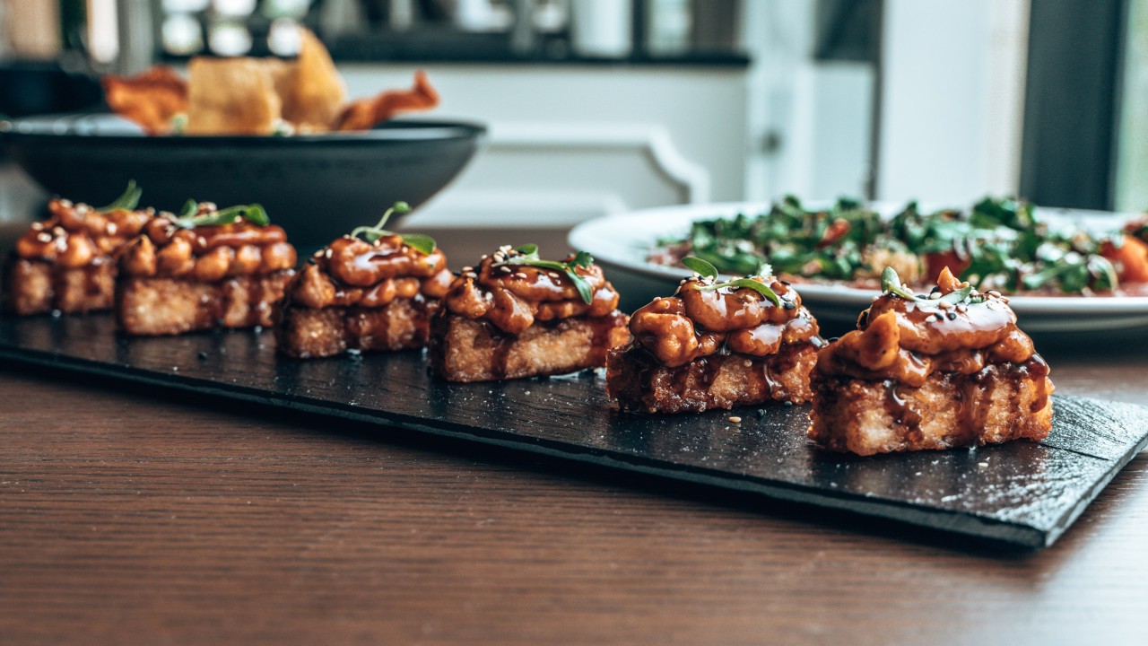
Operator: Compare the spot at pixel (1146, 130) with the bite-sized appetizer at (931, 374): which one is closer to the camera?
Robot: The bite-sized appetizer at (931, 374)
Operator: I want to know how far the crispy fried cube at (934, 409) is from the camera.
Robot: 17.1 in
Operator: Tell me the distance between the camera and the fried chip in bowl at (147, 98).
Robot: 31.2 in
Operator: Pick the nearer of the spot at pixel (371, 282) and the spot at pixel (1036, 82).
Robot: The spot at pixel (371, 282)
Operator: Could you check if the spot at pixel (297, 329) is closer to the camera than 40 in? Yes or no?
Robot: Yes
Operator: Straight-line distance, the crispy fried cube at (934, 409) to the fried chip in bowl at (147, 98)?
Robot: 18.7 in
